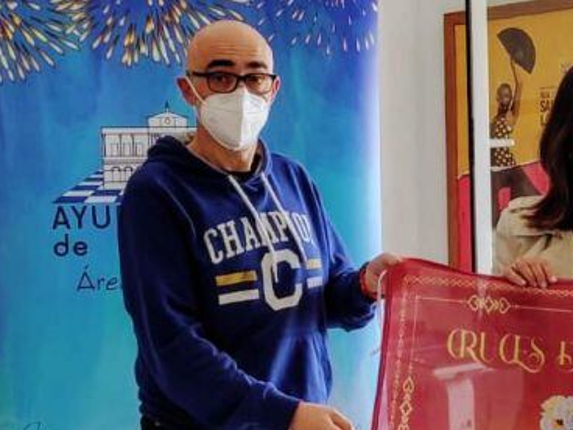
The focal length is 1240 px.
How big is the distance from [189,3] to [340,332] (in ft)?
2.73

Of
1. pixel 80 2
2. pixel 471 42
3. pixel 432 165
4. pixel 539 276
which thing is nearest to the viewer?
pixel 539 276

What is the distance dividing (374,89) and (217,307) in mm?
1004

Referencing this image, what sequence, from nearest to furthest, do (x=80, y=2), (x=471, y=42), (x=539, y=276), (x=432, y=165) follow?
1. (x=539, y=276)
2. (x=80, y=2)
3. (x=471, y=42)
4. (x=432, y=165)

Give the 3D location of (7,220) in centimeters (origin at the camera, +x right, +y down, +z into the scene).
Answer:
(-59, 1, 266)

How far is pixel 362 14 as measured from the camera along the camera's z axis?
9.98 ft

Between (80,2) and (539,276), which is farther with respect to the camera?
(80,2)

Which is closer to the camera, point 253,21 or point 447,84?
point 253,21

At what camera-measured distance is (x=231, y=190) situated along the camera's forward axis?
2330 mm

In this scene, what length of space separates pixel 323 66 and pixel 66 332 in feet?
2.87

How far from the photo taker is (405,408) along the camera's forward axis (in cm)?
228

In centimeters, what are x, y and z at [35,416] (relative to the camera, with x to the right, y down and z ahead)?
(-53, 43, 266)

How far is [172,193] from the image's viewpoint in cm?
227

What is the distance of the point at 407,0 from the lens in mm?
4439

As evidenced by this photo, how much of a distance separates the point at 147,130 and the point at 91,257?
1.02ft

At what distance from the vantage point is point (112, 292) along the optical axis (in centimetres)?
276

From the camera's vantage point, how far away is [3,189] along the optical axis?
2.66 m

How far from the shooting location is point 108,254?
2765mm

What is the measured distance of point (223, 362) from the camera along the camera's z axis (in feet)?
7.08

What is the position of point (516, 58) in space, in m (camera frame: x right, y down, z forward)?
(0.72, -0.49, 3.85)

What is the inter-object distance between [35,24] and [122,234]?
653 millimetres

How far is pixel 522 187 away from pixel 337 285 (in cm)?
160
